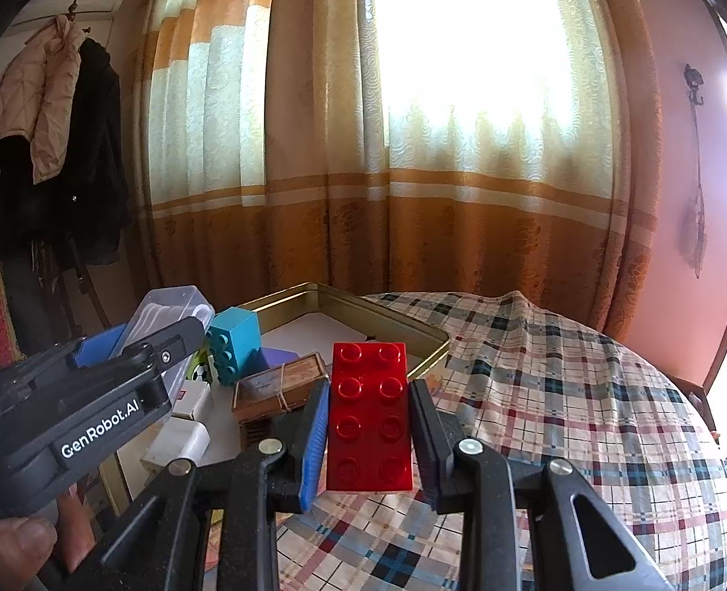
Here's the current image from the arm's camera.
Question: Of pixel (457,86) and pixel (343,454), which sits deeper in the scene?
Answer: Comparing how far pixel (457,86) and pixel (343,454) are from the camera, the farther is pixel (457,86).

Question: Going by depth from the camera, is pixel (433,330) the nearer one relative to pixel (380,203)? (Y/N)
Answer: Y

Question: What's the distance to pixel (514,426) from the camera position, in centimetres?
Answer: The depth of pixel (514,426) is 21.5 centimeters.

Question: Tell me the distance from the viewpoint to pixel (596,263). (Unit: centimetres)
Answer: Pixel (596,263) sits 50.3 centimeters from the camera.

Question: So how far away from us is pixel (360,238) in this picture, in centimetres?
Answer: Along the camera's viewing axis, pixel (360,238) is 76.4 centimeters out.

